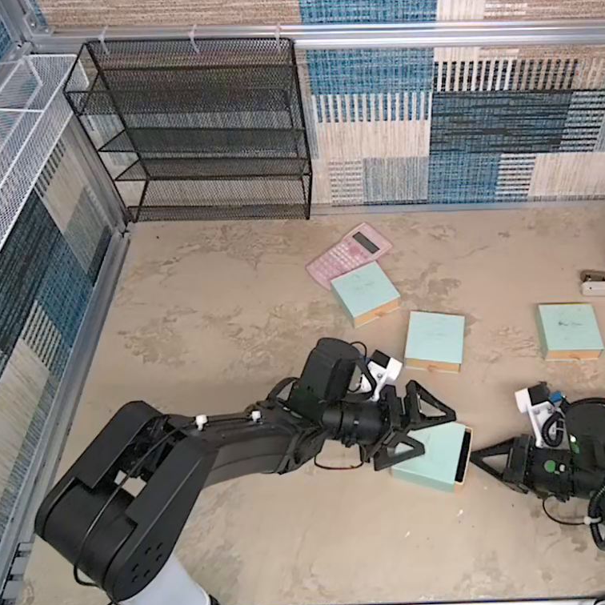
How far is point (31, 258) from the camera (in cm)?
97.1
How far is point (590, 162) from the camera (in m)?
1.206
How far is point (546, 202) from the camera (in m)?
1.282
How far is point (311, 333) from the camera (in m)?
1.052
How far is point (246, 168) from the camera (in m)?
1.184
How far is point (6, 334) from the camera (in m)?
0.900
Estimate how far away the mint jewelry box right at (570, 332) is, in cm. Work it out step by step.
Edge pixels: (537, 332), (604, 332)
Physical size ≈ 11.1 cm
Apparent size = 604 − 537 = 67 px
Focal length ≈ 610 px
Depth = focal length × physical size ÷ apparent size = 610 × 11.1 ÷ 67 = 101.1 cm
